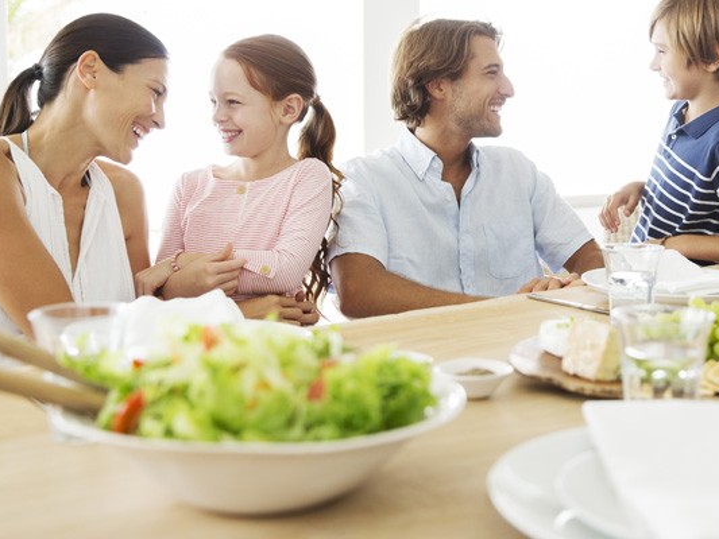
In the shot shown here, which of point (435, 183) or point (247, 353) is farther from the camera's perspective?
point (435, 183)

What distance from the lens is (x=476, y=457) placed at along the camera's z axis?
38.2 inches

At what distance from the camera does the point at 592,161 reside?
6566 millimetres

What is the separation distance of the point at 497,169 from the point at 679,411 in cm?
208

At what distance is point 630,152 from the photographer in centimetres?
673

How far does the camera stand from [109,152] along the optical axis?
88.2 inches

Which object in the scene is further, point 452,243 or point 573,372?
point 452,243

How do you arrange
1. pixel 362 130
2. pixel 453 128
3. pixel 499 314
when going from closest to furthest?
pixel 499 314
pixel 453 128
pixel 362 130

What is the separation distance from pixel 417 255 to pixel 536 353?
1.39m

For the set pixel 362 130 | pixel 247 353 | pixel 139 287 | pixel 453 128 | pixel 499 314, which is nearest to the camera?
pixel 247 353

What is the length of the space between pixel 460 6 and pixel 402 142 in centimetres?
339

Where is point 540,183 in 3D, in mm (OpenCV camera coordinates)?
(527, -250, 2859)

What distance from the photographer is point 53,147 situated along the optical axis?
2.19 metres

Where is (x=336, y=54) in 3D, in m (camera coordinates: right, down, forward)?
(-0.12, -1.13, 5.21)

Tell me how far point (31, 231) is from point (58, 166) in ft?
0.87

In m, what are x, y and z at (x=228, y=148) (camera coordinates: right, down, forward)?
(-0.32, -0.30, 2.47)

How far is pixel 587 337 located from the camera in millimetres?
1163

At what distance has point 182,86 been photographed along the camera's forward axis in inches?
196

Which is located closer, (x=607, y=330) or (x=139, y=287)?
(x=607, y=330)

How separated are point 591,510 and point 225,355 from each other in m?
0.29

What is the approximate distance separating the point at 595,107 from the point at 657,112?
0.57m

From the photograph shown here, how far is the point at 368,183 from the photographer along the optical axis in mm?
2626

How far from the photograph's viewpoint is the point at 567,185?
6.47m
